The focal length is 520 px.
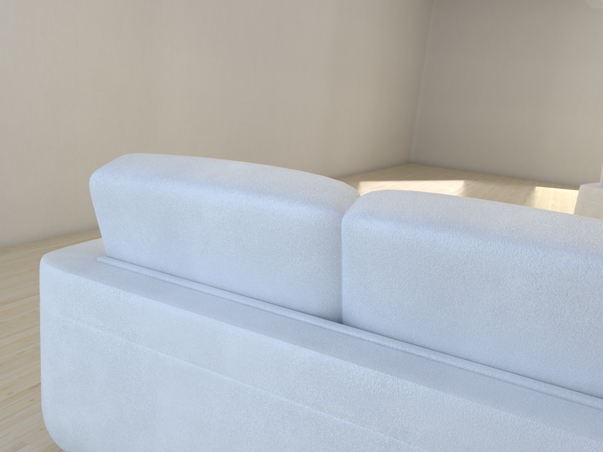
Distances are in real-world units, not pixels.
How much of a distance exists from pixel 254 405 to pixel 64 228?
286 cm

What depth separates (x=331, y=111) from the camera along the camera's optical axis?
6.98 m

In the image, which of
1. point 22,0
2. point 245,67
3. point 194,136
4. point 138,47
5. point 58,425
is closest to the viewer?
point 58,425

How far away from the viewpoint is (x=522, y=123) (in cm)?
1018

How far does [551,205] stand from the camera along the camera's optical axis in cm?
705

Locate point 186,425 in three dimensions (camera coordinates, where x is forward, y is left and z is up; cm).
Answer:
(110, 24, -42)

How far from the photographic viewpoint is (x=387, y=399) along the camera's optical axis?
88 cm

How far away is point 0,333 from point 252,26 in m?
3.78

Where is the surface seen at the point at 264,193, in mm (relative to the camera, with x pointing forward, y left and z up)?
(1021, 73, 63)

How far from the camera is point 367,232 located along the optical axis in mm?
933

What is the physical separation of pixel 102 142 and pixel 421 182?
5.57m

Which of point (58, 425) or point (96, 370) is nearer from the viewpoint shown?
point (96, 370)

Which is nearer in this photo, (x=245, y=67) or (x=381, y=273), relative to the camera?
(x=381, y=273)

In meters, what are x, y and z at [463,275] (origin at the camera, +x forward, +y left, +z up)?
(0.88, -0.27, -0.08)

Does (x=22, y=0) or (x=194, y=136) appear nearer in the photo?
(x=22, y=0)

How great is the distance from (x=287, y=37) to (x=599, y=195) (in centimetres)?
339

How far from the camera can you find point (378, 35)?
26.4 ft

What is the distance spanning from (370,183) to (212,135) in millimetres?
3197

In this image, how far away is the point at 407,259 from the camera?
91 centimetres

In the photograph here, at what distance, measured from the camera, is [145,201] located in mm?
1154

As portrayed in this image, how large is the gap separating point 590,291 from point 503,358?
0.20m

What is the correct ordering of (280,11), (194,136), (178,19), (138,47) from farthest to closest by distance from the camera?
(280,11), (194,136), (178,19), (138,47)

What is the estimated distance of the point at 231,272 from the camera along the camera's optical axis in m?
1.13
